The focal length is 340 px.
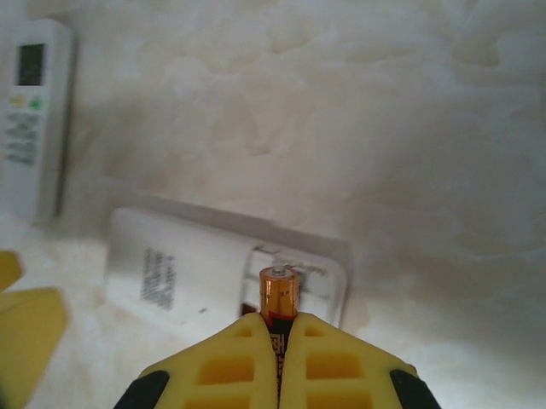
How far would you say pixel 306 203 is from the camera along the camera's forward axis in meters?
0.14

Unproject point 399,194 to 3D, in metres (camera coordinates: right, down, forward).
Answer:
(0.045, -0.005, 0.120)

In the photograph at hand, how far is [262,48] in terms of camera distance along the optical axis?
150 millimetres

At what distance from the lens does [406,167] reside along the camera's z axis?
11.9cm

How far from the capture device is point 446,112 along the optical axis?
11.3cm

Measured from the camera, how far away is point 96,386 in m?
0.21

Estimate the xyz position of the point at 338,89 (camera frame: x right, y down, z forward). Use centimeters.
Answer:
(2.6, -4.7, 13.2)

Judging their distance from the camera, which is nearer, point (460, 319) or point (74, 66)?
point (460, 319)

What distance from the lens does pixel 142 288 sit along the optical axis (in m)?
0.16

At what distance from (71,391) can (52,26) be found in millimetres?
237

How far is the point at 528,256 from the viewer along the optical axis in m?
0.10

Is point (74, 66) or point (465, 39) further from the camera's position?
point (74, 66)

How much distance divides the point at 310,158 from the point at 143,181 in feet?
0.33

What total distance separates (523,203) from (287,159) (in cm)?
8.4

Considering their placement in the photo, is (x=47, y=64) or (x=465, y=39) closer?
(x=465, y=39)

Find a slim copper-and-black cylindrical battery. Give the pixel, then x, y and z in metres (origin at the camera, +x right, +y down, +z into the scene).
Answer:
(279,294), at (0.002, 0.023, 0.090)

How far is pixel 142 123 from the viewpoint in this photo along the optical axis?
0.19 meters

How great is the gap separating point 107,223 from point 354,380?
0.19m
